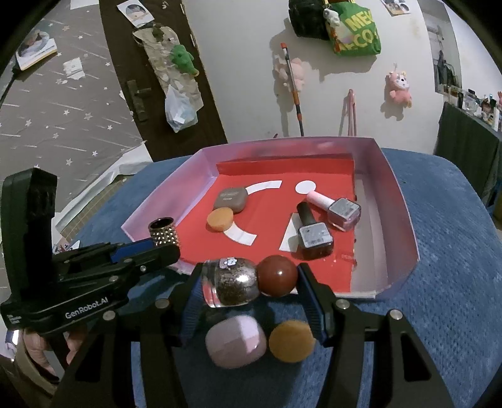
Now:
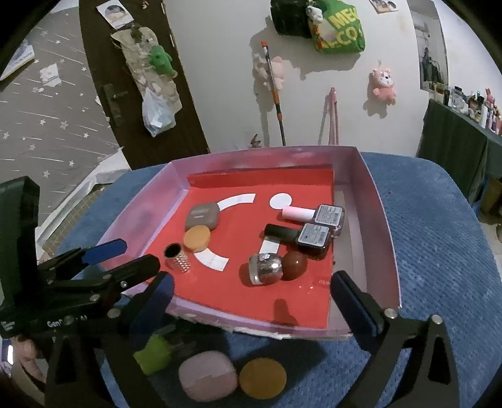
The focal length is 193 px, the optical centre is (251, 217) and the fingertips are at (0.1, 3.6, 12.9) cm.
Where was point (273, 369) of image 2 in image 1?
[301, 331]
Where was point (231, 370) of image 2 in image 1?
[260, 333]
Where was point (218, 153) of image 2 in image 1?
[247, 142]
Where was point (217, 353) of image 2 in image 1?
[247, 318]
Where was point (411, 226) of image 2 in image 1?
[424, 210]
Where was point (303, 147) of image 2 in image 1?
[325, 138]
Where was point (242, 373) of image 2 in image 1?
[271, 337]
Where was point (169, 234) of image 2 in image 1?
[199, 214]
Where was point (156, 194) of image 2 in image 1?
[185, 179]
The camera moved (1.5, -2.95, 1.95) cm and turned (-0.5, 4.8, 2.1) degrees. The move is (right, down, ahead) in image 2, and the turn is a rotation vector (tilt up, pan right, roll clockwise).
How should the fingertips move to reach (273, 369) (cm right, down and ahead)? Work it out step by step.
In image 1: (301, 331)
Lens distortion: too large to triangulate
Depth ≈ 11.6 cm
Right of the camera ≈ 1.7 cm
Down from the camera ≈ 11.9 cm
From the fingertips = (right, down, depth) - fingertips = (1.7, 11.9, 11.6) - (0.1, 3.6, 12.9) = (1.6, 8.3, -1.3) cm
Would the fingertips close on that exact spot? no
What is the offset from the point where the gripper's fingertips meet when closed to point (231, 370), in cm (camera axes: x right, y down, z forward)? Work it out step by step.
In image 1: (260, 333)
Lens distortion: too large to triangulate
Depth ≈ 11.9 cm
Right of the camera ≈ -1.6 cm
Down from the camera ≈ 12.3 cm
From the fingertips = (right, down, depth) - fingertips = (-1.6, 12.3, 11.9) - (0.1, 3.6, 12.9) = (-1.7, 8.7, -1.0) cm
Would the fingertips close on that exact spot? no
